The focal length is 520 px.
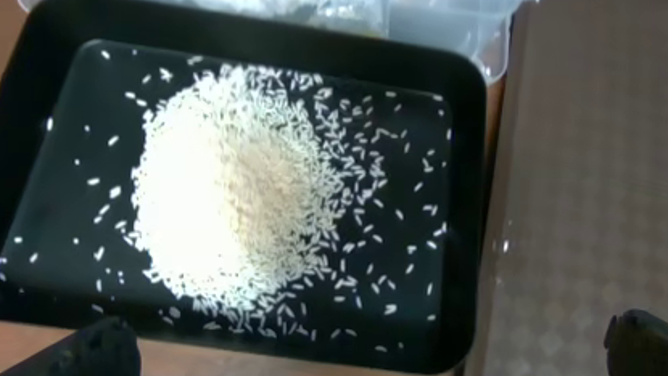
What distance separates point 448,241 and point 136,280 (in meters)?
0.18

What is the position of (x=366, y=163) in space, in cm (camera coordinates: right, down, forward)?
(2.1, -1.6, 33.3)

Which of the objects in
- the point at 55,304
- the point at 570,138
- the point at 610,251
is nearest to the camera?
the point at 55,304

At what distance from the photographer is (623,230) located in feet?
1.08

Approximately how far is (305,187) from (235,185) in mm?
41

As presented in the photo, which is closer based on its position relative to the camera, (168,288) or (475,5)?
(475,5)

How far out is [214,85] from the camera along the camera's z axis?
1.125 feet

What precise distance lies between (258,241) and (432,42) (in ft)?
0.54

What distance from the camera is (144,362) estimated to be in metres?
0.30

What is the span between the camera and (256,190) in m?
0.32

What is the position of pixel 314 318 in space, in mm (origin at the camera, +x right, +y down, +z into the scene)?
(-10, 74, 305)

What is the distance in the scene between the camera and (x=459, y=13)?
11.29 inches

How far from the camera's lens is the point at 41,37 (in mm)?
315

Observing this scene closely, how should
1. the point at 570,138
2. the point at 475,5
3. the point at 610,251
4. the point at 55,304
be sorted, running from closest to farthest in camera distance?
the point at 475,5
the point at 55,304
the point at 610,251
the point at 570,138

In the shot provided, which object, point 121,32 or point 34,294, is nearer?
point 34,294

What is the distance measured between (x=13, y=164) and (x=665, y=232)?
0.40 m

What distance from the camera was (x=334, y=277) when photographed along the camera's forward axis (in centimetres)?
31.2

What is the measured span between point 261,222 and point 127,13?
0.506 feet

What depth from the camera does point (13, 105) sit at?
30.2 centimetres

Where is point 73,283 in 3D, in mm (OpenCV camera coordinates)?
(-145, 53, 304)

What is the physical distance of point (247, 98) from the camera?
1.120ft

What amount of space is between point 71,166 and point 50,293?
74 mm

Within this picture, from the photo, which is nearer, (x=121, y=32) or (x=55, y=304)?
(x=55, y=304)
